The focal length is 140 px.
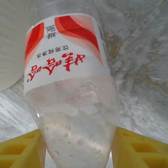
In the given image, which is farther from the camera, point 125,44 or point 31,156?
point 125,44

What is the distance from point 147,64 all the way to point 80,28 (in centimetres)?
12.5

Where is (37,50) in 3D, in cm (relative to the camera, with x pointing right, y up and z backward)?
(-2.8, 2.0, -8.2)

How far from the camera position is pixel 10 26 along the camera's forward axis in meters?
0.158

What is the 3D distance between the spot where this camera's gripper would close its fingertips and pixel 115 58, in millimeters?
125

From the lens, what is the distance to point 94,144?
0.077 metres

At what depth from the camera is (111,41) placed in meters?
0.187

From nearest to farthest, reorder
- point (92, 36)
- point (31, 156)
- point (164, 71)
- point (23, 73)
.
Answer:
point (31, 156) → point (92, 36) → point (164, 71) → point (23, 73)

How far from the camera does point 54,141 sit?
3.00 inches

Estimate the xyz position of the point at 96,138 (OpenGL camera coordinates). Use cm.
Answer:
(0.7, -3.1, -7.8)

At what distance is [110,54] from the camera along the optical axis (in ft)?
0.619

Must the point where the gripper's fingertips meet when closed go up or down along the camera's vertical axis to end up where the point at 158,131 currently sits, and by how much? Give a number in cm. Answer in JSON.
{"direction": "down", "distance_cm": 2.4}

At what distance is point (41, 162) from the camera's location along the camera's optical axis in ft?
0.266

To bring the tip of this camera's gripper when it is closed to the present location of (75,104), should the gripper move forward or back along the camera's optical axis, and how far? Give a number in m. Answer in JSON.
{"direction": "back", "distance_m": 0.018}

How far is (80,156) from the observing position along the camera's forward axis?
0.251 feet

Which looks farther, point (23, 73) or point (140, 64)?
point (23, 73)

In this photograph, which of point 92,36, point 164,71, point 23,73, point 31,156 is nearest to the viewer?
point 31,156

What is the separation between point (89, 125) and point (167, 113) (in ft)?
0.453

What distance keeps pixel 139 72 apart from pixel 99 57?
0.373 feet

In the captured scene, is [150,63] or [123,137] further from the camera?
[150,63]

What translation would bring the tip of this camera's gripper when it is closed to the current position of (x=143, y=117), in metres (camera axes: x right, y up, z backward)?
(0.081, -0.008, -0.085)

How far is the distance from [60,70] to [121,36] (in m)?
0.138

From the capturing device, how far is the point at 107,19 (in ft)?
0.617

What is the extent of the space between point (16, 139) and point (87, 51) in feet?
0.209

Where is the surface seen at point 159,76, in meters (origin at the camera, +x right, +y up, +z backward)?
(0.093, 0.009, -0.172)

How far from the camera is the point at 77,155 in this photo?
3.00 inches

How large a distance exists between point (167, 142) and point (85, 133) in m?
0.147
